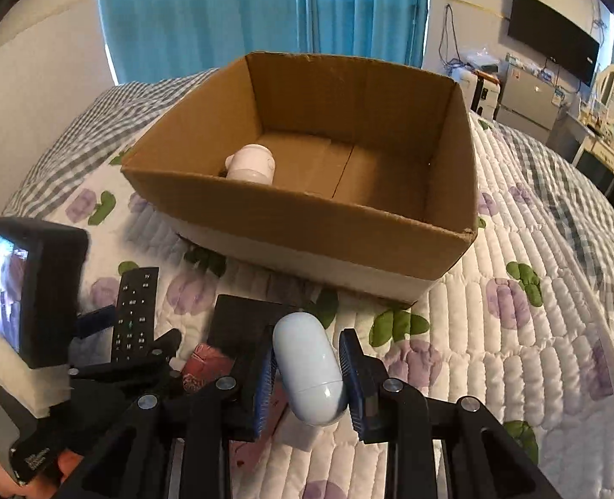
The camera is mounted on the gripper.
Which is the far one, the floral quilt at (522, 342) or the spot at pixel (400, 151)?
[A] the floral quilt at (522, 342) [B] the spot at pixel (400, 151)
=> [B] the spot at pixel (400, 151)
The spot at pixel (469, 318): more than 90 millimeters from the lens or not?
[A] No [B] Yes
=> [B] Yes
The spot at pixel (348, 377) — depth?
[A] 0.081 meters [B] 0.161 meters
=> [A] 0.081 meters
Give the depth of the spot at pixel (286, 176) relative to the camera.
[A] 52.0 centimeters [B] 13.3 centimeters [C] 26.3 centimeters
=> [C] 26.3 centimeters
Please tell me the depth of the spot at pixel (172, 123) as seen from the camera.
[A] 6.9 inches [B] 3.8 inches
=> [A] 6.9 inches
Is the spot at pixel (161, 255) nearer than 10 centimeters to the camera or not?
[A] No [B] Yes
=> [A] No
